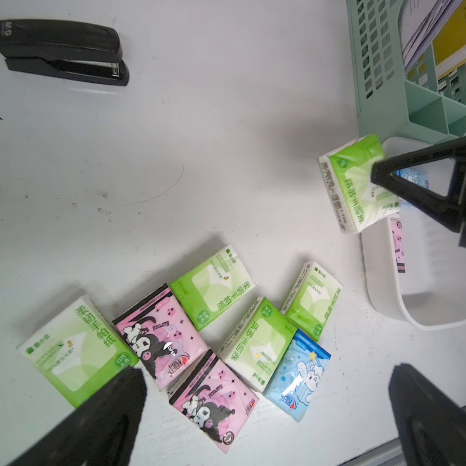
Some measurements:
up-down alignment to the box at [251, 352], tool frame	Down by 137 millimeters
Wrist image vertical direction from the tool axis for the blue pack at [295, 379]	Down
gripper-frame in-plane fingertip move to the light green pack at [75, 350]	Left by 157 millimeters / down by 90 millimeters
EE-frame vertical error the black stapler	Up by 120 millimeters
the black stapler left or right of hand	Left
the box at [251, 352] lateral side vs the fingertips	Left
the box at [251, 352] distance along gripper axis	123 millimeters
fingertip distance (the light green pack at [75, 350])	201 millimeters
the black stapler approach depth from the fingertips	226 millimeters
